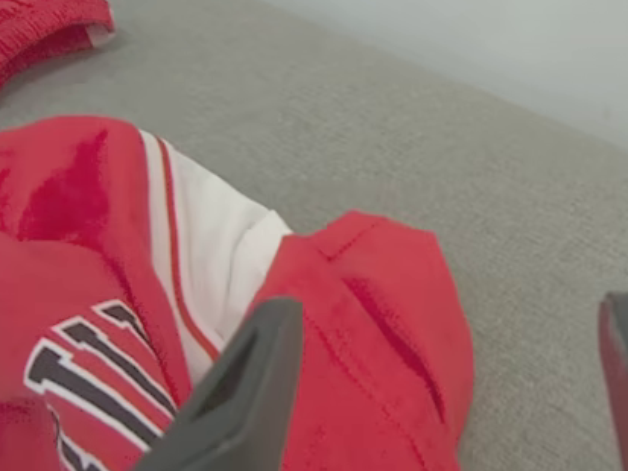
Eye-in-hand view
From the lens, the point at (181,455) is about 8 cm away.
From the viewpoint, the point at (615,2) is farther than the point at (93,429) by approximately 30 cm.
The depth of the point at (310,120) is 41 cm.
From the viewpoint of this photo, the point at (399,158) is 38 cm away.
From the camera's viewpoint, the closer of the point at (540,395) and the point at (75,94) is the point at (540,395).
